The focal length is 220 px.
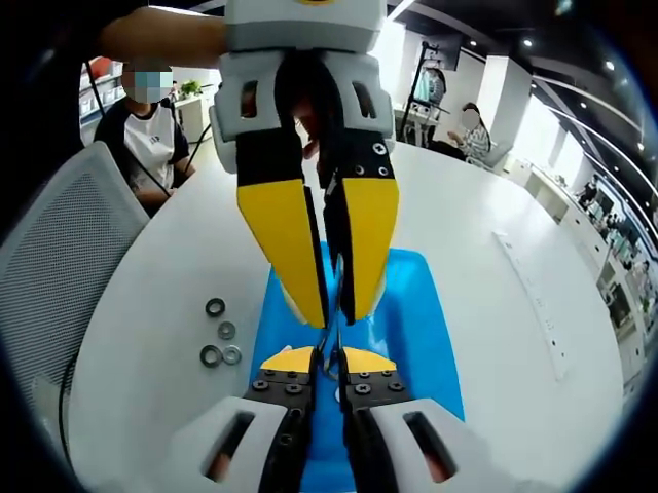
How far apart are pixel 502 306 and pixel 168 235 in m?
0.433

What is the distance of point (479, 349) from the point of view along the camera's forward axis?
16.5cm

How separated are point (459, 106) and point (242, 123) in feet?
14.466

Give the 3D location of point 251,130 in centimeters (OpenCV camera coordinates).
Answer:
(-2.7, -4.1, 6.3)

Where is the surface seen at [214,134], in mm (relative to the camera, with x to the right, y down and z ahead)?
(-44, -45, 65)

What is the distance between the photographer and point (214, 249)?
21.6cm

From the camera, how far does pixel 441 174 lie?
48.0 cm

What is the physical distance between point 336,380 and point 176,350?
13.2 cm

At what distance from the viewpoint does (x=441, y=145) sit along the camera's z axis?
1.761m

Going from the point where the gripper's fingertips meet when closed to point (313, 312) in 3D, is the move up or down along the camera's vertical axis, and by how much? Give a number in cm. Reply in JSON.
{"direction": "up", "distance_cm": 4.2}

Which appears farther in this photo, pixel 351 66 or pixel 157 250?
pixel 157 250

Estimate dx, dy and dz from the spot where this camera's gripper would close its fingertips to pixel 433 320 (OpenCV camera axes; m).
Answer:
(0.070, -0.012, 0.012)

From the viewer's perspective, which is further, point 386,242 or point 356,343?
point 356,343

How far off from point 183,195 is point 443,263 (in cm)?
39.3

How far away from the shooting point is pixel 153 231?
0.722ft

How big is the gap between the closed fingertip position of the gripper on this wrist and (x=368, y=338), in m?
0.051

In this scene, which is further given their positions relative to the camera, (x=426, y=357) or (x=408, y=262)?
(x=408, y=262)

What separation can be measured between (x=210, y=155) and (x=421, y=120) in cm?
236.5

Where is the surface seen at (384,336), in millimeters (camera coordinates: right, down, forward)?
(45, 72, 170)

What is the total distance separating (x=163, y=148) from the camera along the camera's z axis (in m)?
0.527

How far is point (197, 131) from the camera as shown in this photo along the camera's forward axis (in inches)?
93.90

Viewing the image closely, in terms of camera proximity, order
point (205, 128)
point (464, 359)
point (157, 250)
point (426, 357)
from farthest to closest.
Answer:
point (205, 128), point (157, 250), point (464, 359), point (426, 357)

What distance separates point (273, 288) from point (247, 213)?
0.088 metres

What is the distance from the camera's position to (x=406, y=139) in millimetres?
1994

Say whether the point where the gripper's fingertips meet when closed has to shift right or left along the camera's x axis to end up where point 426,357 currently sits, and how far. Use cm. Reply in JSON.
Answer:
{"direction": "right", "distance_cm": 6.5}

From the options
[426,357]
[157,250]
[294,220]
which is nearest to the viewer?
[294,220]

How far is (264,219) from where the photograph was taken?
61 millimetres
